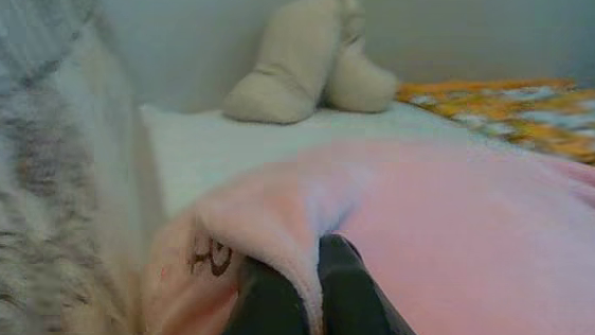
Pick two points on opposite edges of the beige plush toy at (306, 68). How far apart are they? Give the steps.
True span ≈ 25.3 cm
Opposite edges: (298, 1), (312, 112)
Span in the image = sqrt((312 - 298)^2 + (112 - 1)^2) = 112 px
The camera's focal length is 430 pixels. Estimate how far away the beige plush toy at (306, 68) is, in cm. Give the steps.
Depth = focal length * true span / span in the image = 430 * 25.3 / 112 = 97.1 cm
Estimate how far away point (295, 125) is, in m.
0.908
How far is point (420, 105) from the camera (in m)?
1.075
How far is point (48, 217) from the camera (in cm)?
20.2
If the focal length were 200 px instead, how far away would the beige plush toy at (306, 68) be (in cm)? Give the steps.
Depth = focal length * true span / span in the image = 200 * 25.3 / 112 = 45.2 cm
